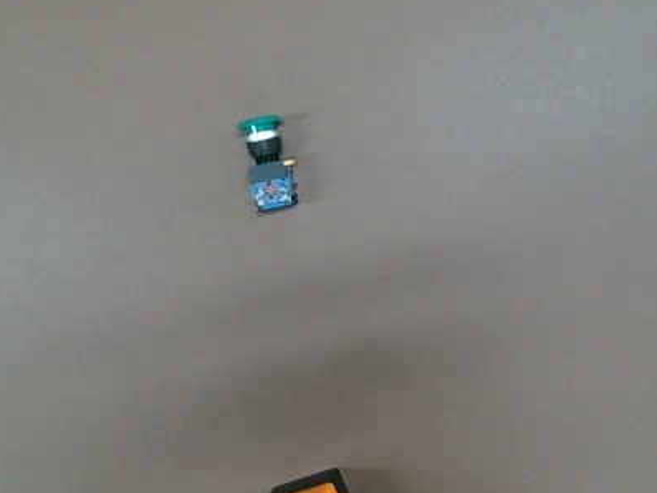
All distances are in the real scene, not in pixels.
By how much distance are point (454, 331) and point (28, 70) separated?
45.5 centimetres

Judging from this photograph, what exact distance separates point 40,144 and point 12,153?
3.1 centimetres

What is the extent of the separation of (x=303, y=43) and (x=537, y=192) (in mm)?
233

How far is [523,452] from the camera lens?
563mm

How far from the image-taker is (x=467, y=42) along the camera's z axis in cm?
53.0

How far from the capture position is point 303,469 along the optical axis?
0.60m

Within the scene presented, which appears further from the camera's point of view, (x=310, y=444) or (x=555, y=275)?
(x=310, y=444)

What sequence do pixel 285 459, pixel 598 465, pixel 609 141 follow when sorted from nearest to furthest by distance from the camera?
pixel 609 141
pixel 598 465
pixel 285 459

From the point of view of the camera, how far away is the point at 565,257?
0.54 metres

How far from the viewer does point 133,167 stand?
0.60 meters

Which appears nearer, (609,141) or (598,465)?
(609,141)

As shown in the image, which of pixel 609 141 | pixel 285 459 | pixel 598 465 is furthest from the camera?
pixel 285 459

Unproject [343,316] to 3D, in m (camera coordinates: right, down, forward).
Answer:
(0.014, 0.064, 0.578)

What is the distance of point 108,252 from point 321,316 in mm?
213

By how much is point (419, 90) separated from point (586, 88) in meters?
0.13

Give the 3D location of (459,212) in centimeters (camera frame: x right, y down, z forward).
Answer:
(11.2, -2.8, 54.8)

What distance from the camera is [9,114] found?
612mm

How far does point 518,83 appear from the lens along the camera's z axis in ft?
1.73

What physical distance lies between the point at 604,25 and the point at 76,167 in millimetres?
474

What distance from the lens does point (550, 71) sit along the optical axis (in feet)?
1.71

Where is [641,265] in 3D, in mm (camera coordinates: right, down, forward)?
(260, 16, 525)

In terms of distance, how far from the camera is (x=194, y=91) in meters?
0.58
